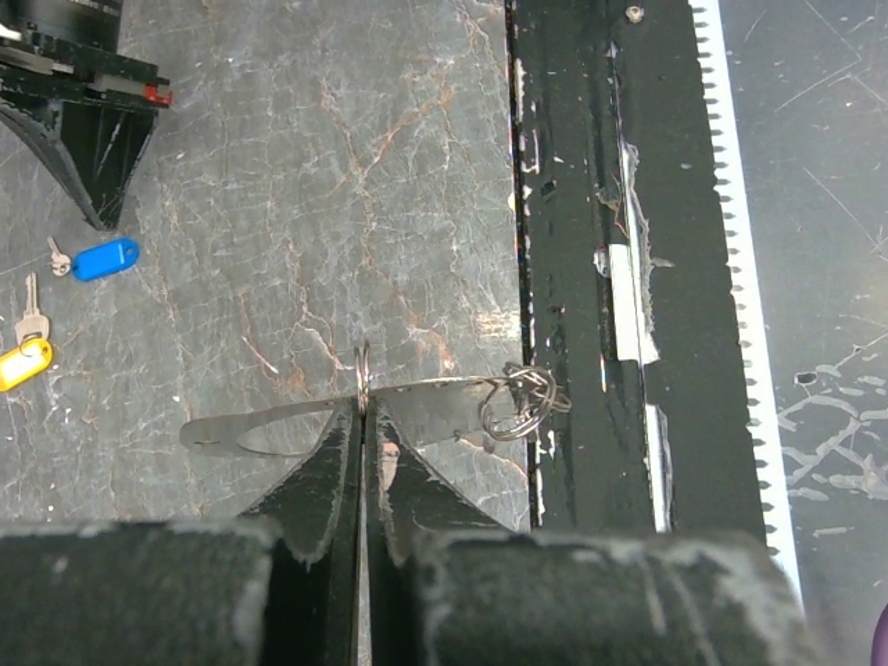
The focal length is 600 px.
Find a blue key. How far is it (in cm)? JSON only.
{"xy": [110, 257], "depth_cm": 39.7}
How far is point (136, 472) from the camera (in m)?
0.366
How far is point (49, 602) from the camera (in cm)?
3.1
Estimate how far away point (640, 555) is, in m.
0.033
